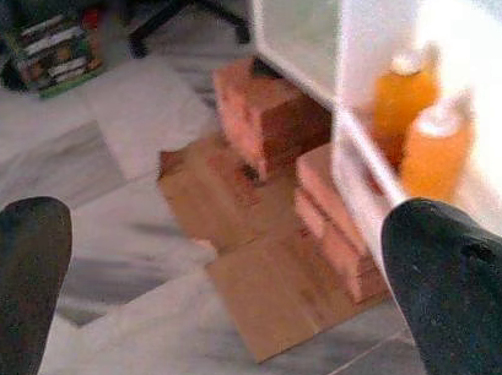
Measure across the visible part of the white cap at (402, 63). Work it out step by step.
True span ≈ 3.1 cm
Edges: (392, 63), (422, 63)
Span in pixels = 422 - 392 = 30 px
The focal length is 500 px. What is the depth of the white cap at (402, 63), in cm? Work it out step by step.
Depth = focal length · true span / span in pixels = 500 · 3.1 / 30 = 51.7 cm
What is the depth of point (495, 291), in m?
0.067
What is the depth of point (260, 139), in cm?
102.4
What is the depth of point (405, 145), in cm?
57.9
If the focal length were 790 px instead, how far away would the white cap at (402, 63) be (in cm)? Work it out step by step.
Depth = focal length · true span / span in pixels = 790 · 3.1 / 30 = 81.6 cm
